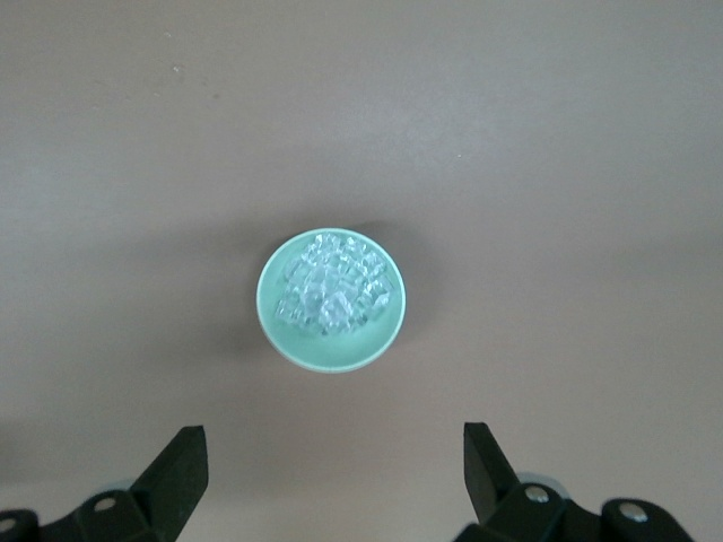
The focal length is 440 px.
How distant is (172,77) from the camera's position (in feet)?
1.308

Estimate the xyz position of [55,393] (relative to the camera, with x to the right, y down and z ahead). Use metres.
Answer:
(-0.332, 0.130, 0.466)

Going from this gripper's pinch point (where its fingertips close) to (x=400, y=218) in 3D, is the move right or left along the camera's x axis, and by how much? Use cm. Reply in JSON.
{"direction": "right", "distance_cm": 4.6}

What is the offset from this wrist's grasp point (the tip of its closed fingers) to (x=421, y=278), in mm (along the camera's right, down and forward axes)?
(69, -54, 276)

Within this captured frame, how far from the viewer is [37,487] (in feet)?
1.606

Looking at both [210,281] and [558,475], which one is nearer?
[210,281]

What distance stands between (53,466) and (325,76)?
513 millimetres

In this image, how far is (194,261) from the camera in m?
0.436

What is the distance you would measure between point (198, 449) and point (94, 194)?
37.4 cm

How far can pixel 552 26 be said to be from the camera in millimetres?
391

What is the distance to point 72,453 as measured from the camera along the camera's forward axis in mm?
481

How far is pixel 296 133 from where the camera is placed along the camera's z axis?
410mm

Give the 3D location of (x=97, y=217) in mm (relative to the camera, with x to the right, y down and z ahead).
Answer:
(-262, -54, 426)

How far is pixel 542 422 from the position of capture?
47.6 centimetres

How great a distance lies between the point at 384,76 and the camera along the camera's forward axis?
399 mm

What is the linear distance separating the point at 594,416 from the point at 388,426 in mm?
226

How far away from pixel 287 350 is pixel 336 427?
12.3 cm

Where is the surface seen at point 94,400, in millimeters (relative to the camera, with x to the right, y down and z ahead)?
(-291, 138, 467)

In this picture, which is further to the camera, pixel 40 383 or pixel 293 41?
pixel 40 383

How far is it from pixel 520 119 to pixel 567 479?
1.301ft

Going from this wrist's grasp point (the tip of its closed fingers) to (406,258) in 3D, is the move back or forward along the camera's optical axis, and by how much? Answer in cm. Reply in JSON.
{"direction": "forward", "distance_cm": 27.1}

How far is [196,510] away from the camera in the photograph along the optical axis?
49.8cm

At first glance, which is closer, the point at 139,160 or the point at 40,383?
the point at 139,160

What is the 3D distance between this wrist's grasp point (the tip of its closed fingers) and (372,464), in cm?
35.8

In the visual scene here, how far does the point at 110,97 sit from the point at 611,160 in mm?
477
